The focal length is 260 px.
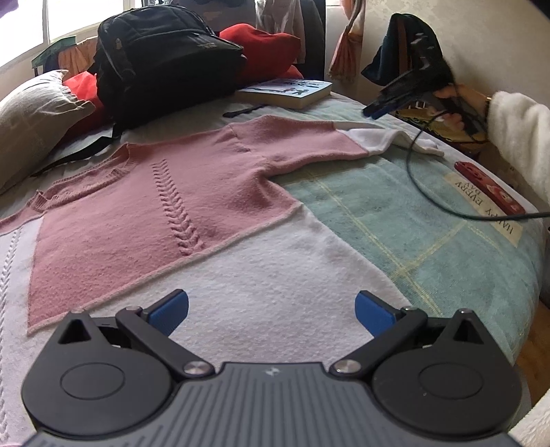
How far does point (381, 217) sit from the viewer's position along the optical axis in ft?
0.810

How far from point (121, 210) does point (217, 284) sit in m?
0.150

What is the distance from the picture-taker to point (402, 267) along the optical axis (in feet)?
0.652

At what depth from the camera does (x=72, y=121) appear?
39.6cm

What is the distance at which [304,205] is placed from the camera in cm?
23.2

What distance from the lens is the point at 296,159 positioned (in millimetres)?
299

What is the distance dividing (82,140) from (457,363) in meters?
0.692

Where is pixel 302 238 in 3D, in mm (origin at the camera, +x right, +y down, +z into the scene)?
(24, 5, 209)

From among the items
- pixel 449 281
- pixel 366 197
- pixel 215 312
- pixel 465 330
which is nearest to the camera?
pixel 465 330

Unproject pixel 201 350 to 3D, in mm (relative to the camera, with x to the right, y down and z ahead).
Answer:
(-44, 73, 141)

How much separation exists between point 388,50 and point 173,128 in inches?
39.75

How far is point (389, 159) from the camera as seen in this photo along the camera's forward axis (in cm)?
35.3

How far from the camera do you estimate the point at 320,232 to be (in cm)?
20.9

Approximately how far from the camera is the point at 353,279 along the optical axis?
177 mm

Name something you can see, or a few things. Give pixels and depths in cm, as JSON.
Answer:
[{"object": "book", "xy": [285, 91], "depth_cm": 57.6}, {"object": "bed", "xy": [430, 248], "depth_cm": 21.7}, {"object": "black backpack", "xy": [165, 62], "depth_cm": 39.1}, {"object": "whole pink sweater", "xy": [179, 206], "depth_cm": 24.0}]

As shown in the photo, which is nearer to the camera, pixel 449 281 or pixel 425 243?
pixel 449 281

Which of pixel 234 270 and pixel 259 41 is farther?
pixel 259 41

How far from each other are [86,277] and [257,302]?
0.150 meters
